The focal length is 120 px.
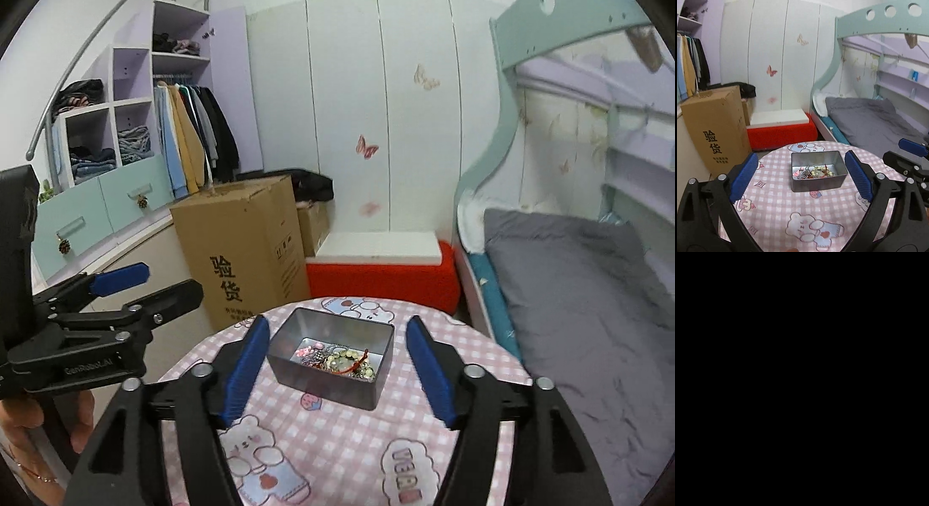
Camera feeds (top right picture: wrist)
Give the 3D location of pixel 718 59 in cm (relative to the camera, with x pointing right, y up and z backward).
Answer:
(-92.9, 71.6, -90.4)

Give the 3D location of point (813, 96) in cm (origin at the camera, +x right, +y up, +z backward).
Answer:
(13.5, 37.3, -146.2)

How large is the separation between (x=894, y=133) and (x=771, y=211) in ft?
3.773

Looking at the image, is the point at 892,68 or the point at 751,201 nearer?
the point at 751,201

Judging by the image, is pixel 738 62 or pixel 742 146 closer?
pixel 742 146

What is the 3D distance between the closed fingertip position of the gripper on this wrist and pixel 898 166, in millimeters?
115

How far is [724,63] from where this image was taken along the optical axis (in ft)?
3.278

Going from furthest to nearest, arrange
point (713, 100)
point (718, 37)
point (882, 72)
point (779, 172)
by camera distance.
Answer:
point (882, 72) → point (718, 37) → point (713, 100) → point (779, 172)

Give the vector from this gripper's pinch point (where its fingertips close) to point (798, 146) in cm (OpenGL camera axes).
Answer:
(-1.3, -4.8, -32.3)

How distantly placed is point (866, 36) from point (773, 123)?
1365 mm

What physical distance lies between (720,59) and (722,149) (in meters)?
0.996

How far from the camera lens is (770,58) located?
114.6 cm

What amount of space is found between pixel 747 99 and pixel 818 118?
798 millimetres

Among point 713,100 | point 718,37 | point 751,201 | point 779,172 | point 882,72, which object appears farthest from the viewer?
point 882,72

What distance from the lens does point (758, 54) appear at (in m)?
1.083

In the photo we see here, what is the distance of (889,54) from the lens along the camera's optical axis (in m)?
1.239

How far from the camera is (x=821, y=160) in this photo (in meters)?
0.364

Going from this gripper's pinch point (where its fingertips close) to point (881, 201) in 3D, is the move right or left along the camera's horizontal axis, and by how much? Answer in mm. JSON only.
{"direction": "right", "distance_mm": 48}

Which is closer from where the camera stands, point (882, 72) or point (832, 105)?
point (832, 105)

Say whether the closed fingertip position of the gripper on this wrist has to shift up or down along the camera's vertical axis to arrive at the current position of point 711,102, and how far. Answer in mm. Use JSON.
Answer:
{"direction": "up", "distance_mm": 162}

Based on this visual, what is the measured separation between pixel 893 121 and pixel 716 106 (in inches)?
64.42

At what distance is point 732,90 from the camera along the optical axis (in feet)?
2.384

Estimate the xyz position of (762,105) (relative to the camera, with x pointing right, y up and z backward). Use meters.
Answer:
(-0.499, 0.243, -1.411)

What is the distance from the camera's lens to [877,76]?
1.581 metres

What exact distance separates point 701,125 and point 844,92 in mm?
1705

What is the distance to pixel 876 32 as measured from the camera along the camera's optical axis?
1.901 ft

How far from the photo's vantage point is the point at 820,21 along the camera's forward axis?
1009 millimetres
